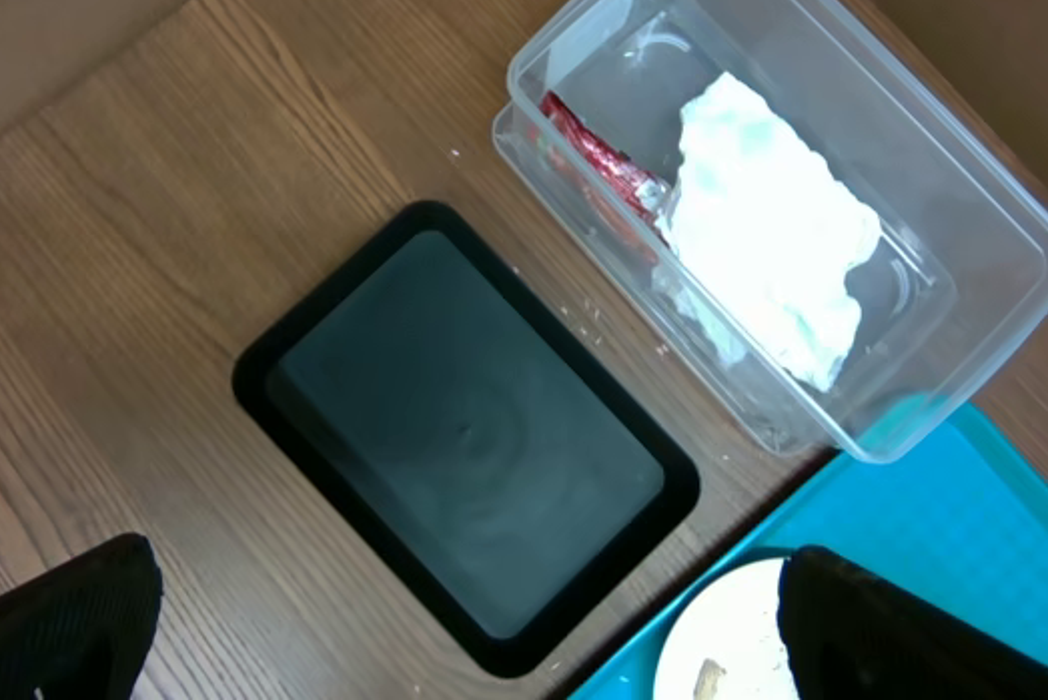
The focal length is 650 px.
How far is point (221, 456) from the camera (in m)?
0.444
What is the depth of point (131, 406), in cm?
44.5
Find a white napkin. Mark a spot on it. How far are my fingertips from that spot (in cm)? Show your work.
Where the fingertips would meet: pixel (467, 572), depth ≈ 9.5 cm
White napkin: pixel (766, 227), depth ≈ 44.4 cm
Ahead = object depth - fingertip depth = 44.4 - 9.5 = 34.9 cm
Right of the fingertips ≈ 20.1 cm
Down from the fingertips ≈ -11.2 cm
Total distance = √(ahead² + right² + down²) = √(34.9² + 20.1² + (-11.2)²) = 41.8 cm
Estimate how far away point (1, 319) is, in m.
0.448
